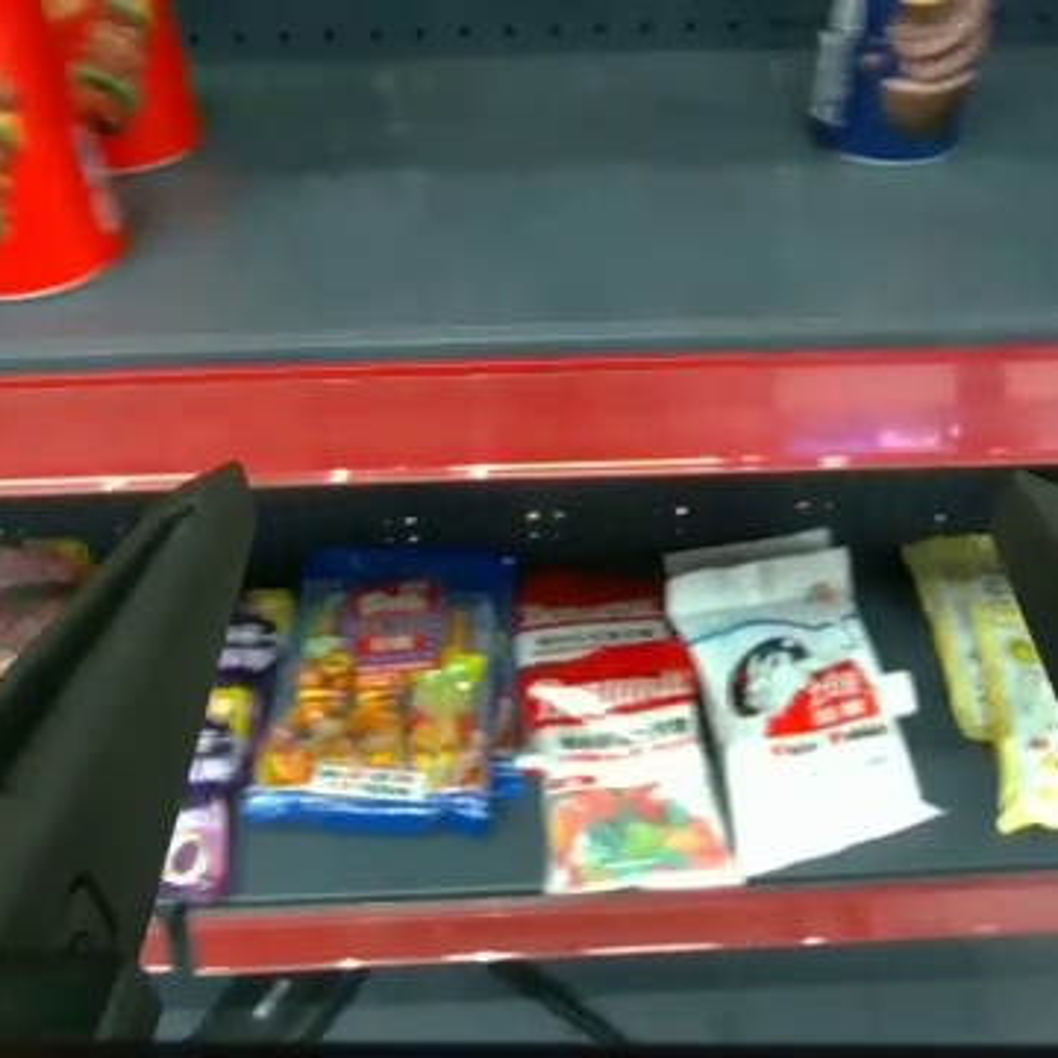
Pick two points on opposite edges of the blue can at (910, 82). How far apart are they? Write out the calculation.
Physical size ≈ 6.5 cm
Endpoints: (815, 82), (974, 82)
Size in pixels = 974 - 815 = 159 px
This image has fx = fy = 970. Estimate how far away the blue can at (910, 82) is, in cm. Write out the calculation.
Depth = focal length * physical size / size in pixels = 970 * 6.5 / 159 = 39.7 cm
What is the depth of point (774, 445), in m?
0.328
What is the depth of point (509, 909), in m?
0.612
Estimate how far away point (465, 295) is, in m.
0.343
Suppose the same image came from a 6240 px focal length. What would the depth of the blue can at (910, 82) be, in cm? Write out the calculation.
Depth = focal length * physical size / size in pixels = 6240 * 6.5 / 159 = 255.1 cm
